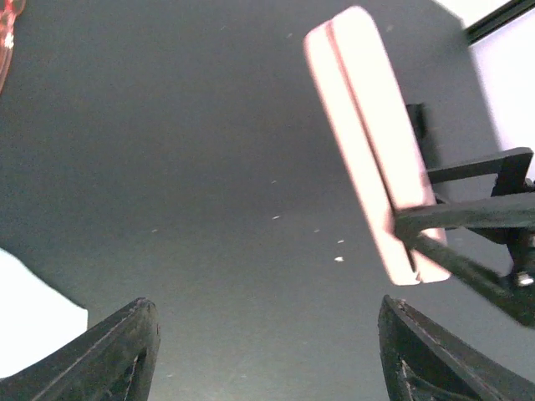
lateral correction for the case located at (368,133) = right
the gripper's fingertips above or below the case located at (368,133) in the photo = below
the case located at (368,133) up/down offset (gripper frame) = 3.0 centimeters up
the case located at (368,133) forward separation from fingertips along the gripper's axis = 10.1 centimeters
